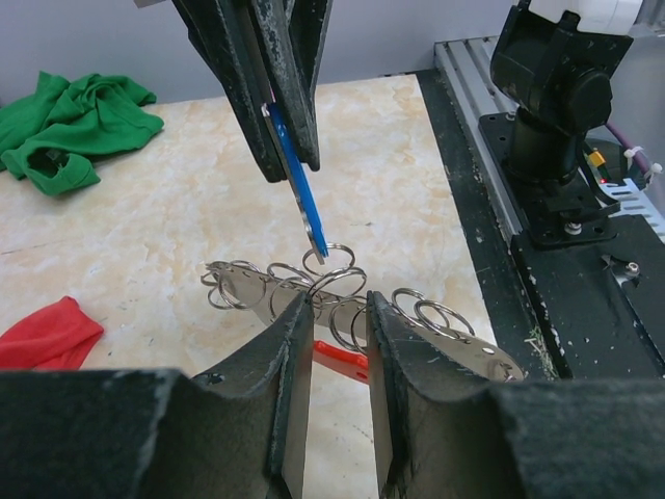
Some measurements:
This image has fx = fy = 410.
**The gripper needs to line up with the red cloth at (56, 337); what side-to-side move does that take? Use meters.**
0.223 m left

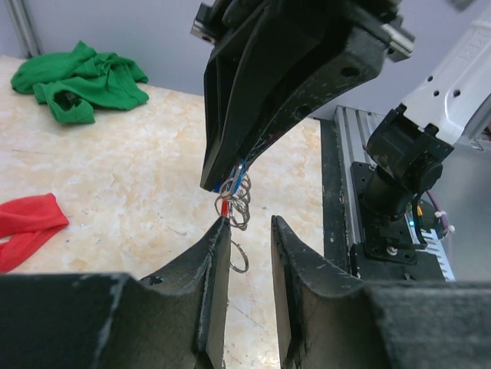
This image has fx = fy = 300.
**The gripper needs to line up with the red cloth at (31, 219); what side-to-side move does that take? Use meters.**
0.245 m left

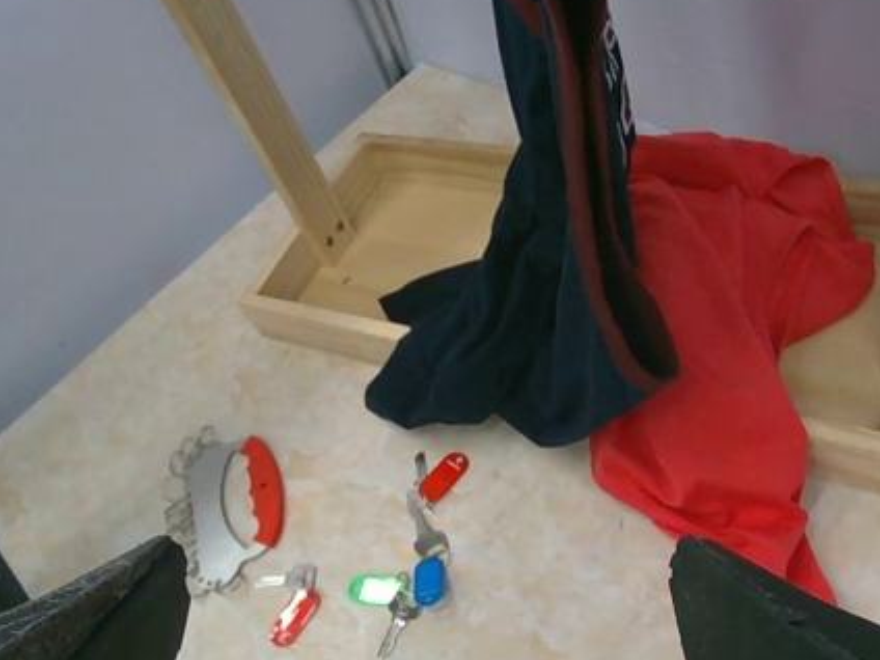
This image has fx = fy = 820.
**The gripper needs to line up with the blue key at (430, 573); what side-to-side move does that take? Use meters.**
0.014 m left

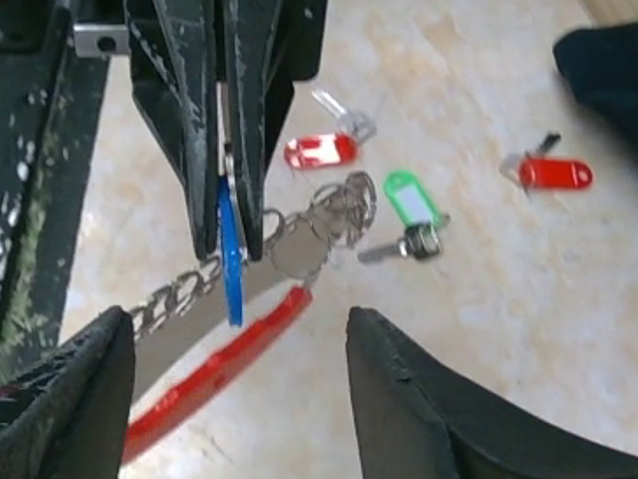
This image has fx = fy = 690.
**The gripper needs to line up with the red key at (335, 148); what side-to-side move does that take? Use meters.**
0.053 m right

